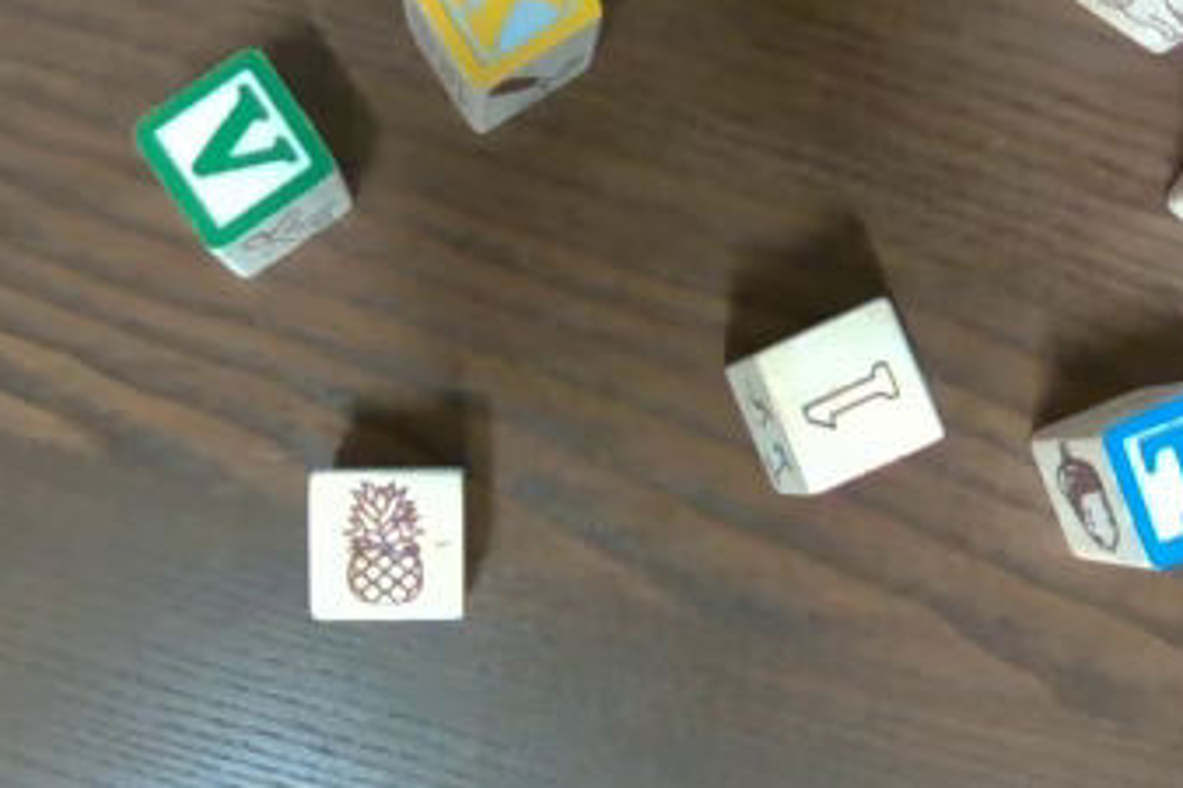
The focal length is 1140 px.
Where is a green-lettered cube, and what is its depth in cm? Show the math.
Pixel: (236, 152)
Edge pixels: (179, 208), (307, 123)
Size in pixels = √((307 - 179)² + (208 - 123)²) = 154 px
Physical size ≈ 3.0 cm
Distance from the camera = focal length × physical size / size in pixels = 1140 × 3.0 / 154 = 22.2 cm
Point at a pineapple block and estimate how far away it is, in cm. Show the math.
Pixel: (383, 509)
Edge pixels: (309, 544), (463, 544)
Size in pixels = 463 - 309 = 154 px
Physical size ≈ 3.0 cm
Distance from the camera = focal length × physical size / size in pixels = 1140 × 3.0 / 154 = 22.2 cm
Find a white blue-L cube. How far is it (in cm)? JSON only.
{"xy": [1160, 474], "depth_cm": 22.3}
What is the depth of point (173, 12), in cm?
25.2
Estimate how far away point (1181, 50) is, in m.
0.252
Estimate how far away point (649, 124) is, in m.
0.252
